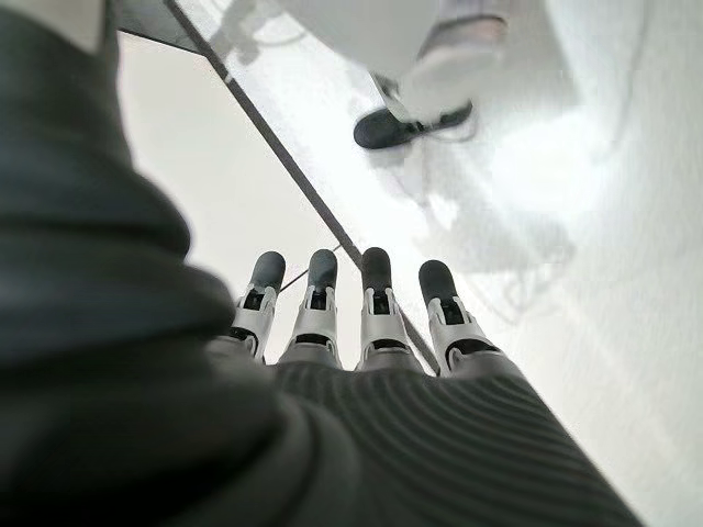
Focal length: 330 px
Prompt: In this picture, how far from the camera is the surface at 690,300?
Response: That's 481 mm.

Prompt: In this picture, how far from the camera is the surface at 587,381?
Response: That's 583 mm.

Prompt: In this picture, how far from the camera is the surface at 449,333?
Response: That's 96 mm.

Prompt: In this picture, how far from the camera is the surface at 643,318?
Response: That's 517 mm.

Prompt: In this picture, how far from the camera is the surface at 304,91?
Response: That's 630 mm.

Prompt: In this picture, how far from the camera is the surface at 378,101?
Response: That's 585 mm.

